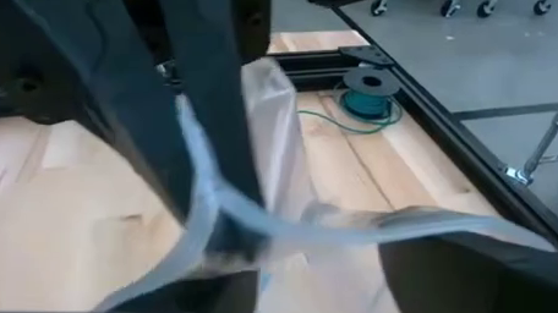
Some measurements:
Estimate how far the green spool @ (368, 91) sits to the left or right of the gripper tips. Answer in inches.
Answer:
Right: 3.5 in
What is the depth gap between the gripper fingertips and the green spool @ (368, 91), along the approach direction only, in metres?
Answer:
0.364 m
